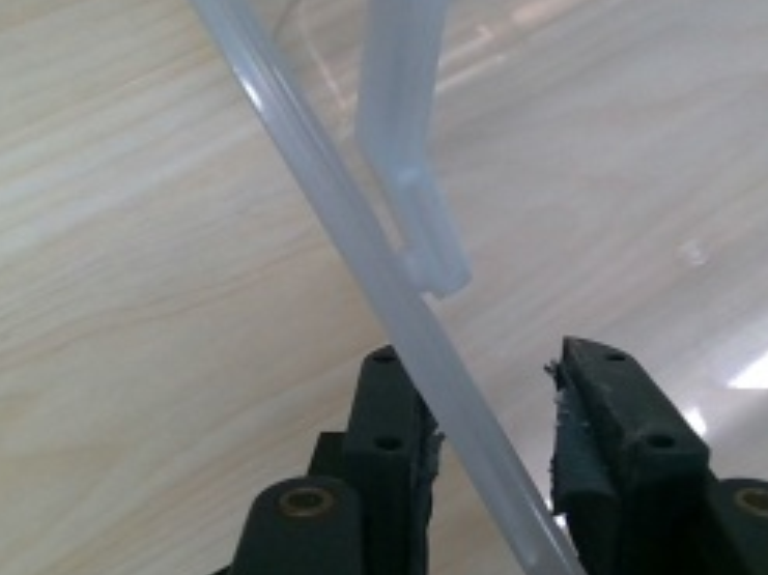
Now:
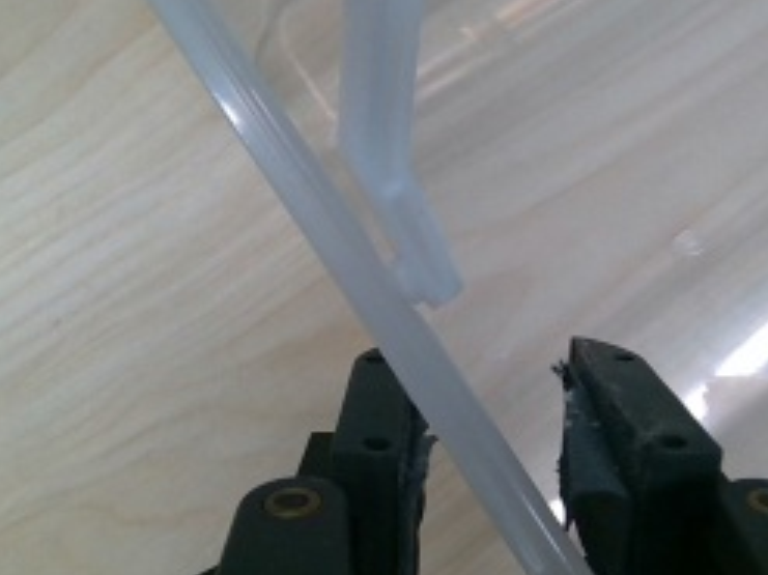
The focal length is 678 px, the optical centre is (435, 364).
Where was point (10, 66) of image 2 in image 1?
out of view
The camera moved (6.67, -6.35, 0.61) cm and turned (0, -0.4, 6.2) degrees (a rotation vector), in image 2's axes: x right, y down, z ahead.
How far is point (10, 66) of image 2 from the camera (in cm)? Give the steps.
Match in image 1: out of view, so can't triangulate
Depth by eye ≈ 16.7 cm
